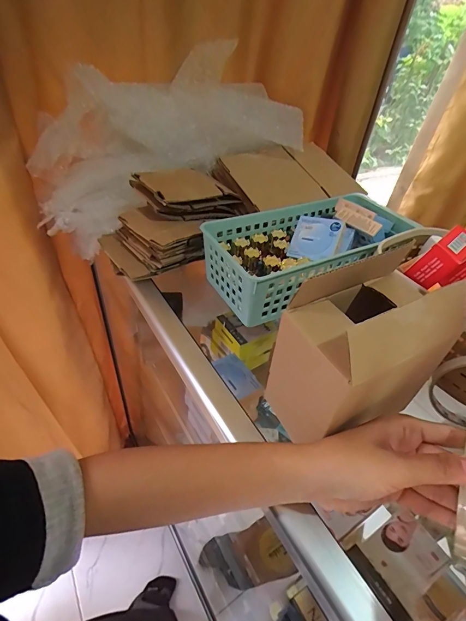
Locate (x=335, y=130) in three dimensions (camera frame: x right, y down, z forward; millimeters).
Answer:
(204, -360, 680)

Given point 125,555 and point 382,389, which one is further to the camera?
point 125,555

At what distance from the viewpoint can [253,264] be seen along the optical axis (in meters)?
0.46

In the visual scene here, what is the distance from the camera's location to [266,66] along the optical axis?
655mm

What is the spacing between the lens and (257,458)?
10.24 inches

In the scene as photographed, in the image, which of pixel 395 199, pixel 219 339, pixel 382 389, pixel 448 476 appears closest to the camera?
pixel 448 476

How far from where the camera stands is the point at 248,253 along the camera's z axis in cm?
44.9

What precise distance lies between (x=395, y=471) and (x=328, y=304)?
0.13 m

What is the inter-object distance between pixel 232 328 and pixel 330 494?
38.7 centimetres

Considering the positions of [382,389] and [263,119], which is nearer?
[382,389]

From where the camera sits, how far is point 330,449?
9.45 inches

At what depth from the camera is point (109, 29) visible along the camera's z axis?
443 mm

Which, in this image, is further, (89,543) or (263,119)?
(89,543)

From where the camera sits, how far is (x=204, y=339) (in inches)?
34.51

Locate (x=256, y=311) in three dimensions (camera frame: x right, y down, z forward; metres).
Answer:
(0.028, 0.001, 0.408)

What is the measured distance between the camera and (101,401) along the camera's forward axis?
942 mm

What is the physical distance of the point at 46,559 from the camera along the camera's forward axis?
10.18 inches

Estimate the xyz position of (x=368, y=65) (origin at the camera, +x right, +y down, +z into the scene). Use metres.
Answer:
(0.238, -0.430, 0.596)

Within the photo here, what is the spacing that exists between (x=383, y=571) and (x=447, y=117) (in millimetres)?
973

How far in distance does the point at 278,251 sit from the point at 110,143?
13.44 inches

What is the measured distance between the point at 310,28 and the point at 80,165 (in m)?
0.48

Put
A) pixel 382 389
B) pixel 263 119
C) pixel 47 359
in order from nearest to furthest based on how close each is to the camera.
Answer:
pixel 382 389 → pixel 263 119 → pixel 47 359

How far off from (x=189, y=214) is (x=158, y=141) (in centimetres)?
16.5
